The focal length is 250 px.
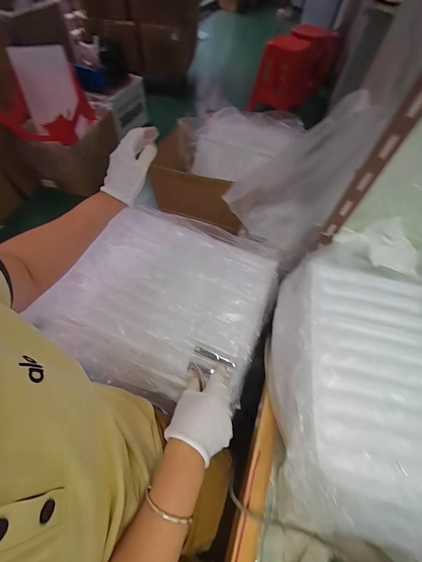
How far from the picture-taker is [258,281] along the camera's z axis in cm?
55.7

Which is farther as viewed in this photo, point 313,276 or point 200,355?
point 200,355

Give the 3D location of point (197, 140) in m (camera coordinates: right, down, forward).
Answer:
(-0.047, -0.491, 0.867)

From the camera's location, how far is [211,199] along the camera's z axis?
73.6 centimetres

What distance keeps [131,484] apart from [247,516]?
155mm

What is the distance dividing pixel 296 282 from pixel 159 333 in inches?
10.91

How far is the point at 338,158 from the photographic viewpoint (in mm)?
406

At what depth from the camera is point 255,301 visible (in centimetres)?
53.7

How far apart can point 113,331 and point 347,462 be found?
0.414 m

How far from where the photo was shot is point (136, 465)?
0.354m

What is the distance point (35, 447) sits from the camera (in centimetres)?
18.5

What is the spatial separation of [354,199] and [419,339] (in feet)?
0.765

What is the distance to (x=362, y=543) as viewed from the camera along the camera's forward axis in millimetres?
328

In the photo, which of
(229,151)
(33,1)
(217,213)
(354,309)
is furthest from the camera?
(33,1)

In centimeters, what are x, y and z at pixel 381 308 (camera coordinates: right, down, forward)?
(27.3, 4.4, 39.8)

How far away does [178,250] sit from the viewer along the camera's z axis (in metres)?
0.588

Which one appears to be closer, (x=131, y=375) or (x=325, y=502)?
(x=325, y=502)

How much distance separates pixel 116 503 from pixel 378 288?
477 millimetres

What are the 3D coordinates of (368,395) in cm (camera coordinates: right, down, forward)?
(20.9, 15.2, 33.0)

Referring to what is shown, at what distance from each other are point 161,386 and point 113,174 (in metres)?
0.383

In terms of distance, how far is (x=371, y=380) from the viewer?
0.340m

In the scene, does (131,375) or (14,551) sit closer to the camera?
(14,551)

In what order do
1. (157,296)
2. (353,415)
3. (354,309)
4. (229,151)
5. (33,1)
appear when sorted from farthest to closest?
(33,1) > (229,151) > (157,296) > (354,309) > (353,415)
